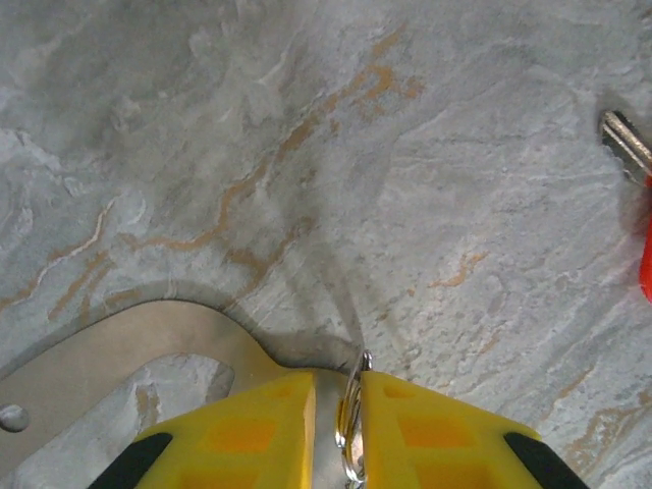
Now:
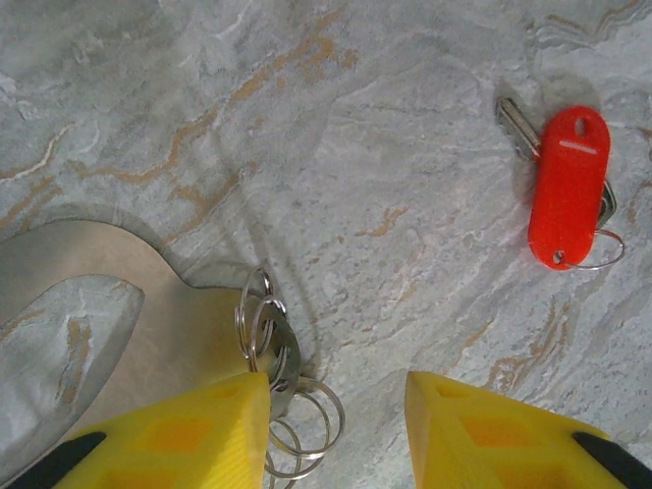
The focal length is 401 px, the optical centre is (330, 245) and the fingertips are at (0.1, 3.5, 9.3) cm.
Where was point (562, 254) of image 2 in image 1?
out of view
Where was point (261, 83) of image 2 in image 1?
[312, 128]
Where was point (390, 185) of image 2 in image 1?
[466, 229]
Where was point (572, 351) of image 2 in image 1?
out of view
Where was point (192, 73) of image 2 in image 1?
[235, 127]
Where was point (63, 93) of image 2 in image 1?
[106, 165]
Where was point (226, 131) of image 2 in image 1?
[277, 187]
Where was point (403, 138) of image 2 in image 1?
[481, 173]
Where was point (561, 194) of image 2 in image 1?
out of view
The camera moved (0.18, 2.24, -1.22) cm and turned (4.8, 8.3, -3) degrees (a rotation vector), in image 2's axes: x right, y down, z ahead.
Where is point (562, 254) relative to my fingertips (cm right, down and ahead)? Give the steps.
Match in image 1: out of view, so can't triangulate
Depth ~ 11.9 cm
Right of the camera = (x - centre x) * depth / focal length = (562 - 330) * 11.9 / 401 = 6.9 cm
Down from the camera = (y - centre y) * depth / focal length = (254 - 245) * 11.9 / 401 = 0.3 cm
From the fingertips = (right, down, depth) - fingertips = (6.9, 0.3, 11.9) - (0.1, 3.5, 9.3) = (6.8, -3.2, 2.6) cm
Between the fingers? no
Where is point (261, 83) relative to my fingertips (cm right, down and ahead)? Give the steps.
Match in image 1: (312, 128)
Lens distortion: small
With the camera's turn undone = (312, 128) rotated by (-4.8, -8.3, 3) degrees = (259, 160)
Parallax in y = 160 - 83 = 77 px
Pixels from centre = 160 - 245 = -85 px
Depth = (focal length * move down - pixels from centre * move ahead) / parallax = (401 * 2.24 - (-85) * (-1.22)) / 77 = (898.24 - 103.7) / 77 = 794.54 / 77 = 10.3 cm
Right of the camera = (x - centre x) * depth / focal length = (261 - 330) * 10.3 / 401 = -1.8 cm
Down from the camera = (y - centre y) * depth / focal length = (83 - 245) * 10.3 / 401 = -4.2 cm
From the fingertips = (right, down, depth) - fingertips = (-1.8, -4.2, 10.3) - (0.1, 3.5, 9.3) = (-1.9, -7.7, 1.0) cm
Between the fingers? no
